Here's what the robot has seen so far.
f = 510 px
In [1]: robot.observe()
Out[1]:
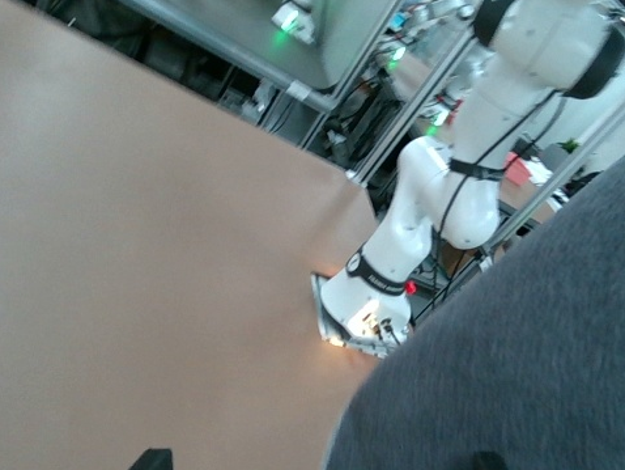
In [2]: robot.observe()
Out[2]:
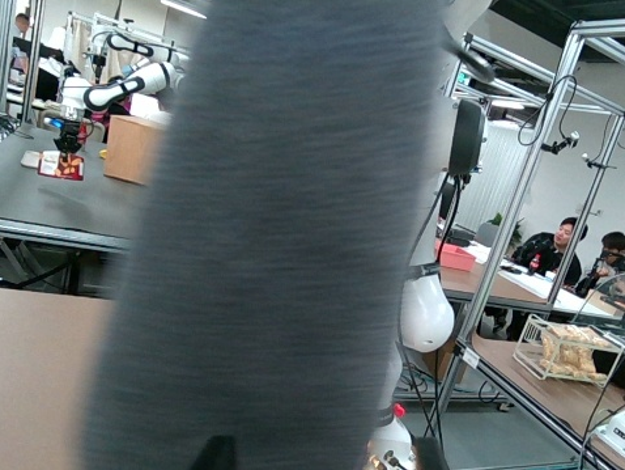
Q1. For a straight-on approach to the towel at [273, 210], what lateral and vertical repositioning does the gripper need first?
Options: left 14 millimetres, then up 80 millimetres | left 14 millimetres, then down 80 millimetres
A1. left 14 millimetres, then up 80 millimetres

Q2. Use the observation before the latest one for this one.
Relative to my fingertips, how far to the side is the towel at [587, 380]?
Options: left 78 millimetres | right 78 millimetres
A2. right 78 millimetres

